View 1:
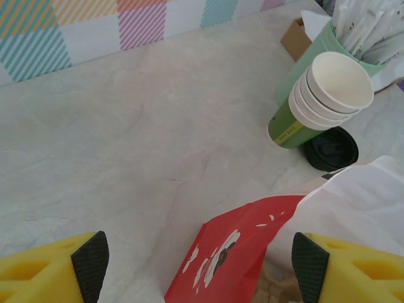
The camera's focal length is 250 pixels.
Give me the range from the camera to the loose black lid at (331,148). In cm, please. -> About 43.6 cm.
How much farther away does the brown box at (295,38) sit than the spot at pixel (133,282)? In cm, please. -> 21.5 cm more distance.
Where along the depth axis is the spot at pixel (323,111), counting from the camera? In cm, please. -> 31.3 cm, roughly.
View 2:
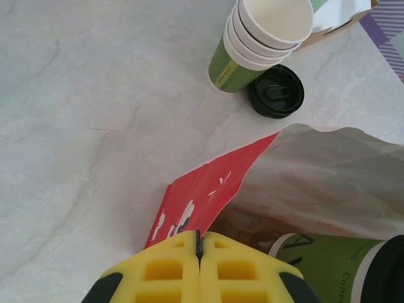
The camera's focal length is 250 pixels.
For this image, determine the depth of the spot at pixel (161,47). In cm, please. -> The spot at pixel (161,47) sits about 38.8 cm away.
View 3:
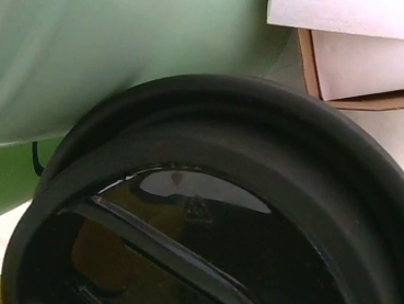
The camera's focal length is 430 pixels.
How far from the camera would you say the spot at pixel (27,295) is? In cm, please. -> 8.5 cm, roughly.
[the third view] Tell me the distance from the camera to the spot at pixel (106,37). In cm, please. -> About 7.4 cm.
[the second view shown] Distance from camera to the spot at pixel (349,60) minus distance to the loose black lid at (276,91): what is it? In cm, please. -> Approximately 9.9 cm.
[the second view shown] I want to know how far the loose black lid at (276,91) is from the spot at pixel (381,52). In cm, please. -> Approximately 40.9 cm.
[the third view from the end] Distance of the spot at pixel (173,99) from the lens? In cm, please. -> I'd say 43.1 cm.
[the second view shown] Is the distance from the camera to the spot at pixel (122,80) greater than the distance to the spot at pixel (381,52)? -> no
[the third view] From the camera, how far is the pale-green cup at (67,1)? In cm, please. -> Close to 6.3 cm.
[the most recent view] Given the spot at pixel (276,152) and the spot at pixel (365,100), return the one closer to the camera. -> The spot at pixel (276,152) is closer.
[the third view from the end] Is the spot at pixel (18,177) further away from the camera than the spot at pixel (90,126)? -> no
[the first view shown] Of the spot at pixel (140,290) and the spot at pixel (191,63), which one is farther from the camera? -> The spot at pixel (191,63) is deeper.
